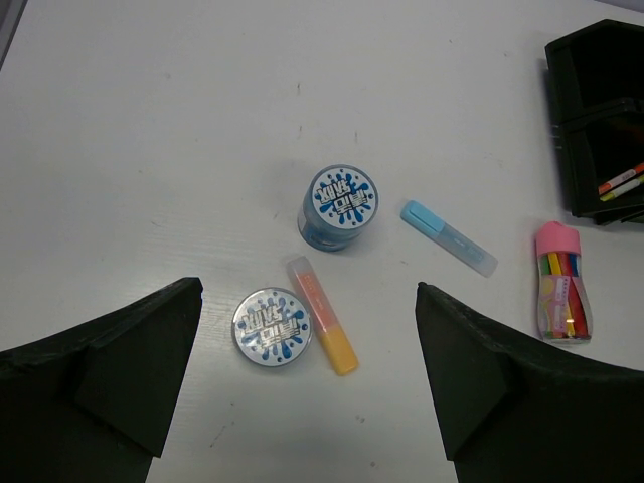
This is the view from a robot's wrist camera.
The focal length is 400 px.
The orange marker near (334, 341) is located 228mm from the end effector's fingertips.
For alignment with the colored pencil bottle near (565, 317), the direction of travel is right.
To line the gripper up with the blue marker near (415, 213), it needs to move 103mm to the right.
In this image, the depth of the blue marker near (415, 213) is roughly 419mm.
